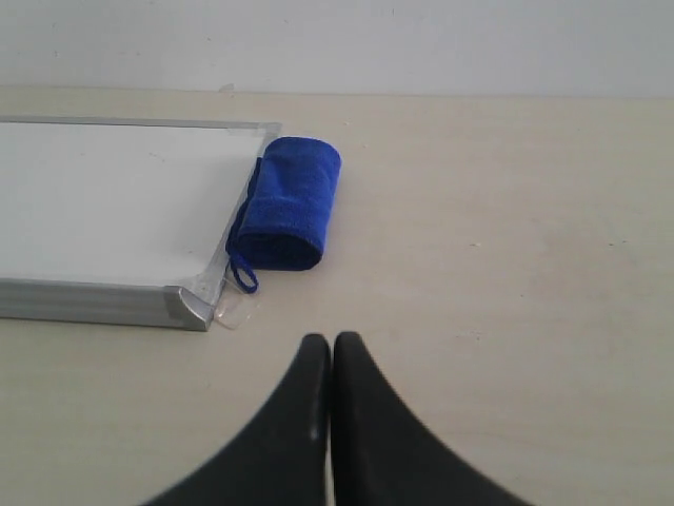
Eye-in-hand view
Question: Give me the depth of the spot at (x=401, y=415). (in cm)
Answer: I'd estimate 7.9 centimeters.

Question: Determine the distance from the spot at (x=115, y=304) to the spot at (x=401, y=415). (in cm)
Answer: Roughly 31.2 centimeters.

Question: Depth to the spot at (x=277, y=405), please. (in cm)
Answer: It's about 8.2 centimeters away.

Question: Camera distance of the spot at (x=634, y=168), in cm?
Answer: It's 49.5 centimeters away.

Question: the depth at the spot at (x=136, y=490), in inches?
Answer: Close to 10.5 inches.

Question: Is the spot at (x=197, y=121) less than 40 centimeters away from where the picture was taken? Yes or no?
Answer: no

